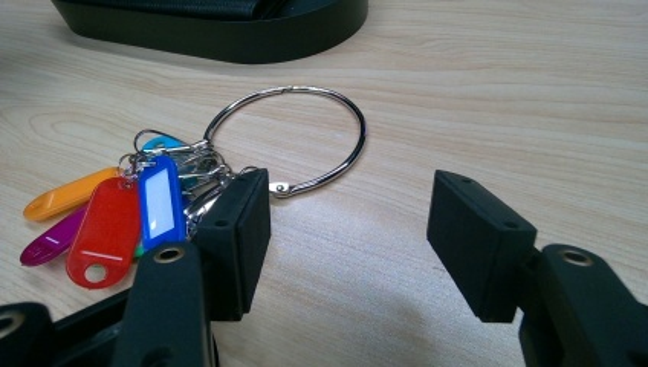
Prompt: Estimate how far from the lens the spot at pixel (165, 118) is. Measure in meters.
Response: That's 0.202 meters.

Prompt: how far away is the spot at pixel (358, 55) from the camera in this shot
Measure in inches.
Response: Its depth is about 9.0 inches.

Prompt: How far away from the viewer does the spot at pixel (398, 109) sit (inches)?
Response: Its depth is about 7.5 inches.

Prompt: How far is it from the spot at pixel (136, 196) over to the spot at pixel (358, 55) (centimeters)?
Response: Roughly 16.5 centimeters.

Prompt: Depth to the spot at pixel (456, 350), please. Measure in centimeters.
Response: I'd estimate 11.0 centimeters.

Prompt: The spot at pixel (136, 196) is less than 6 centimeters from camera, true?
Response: No

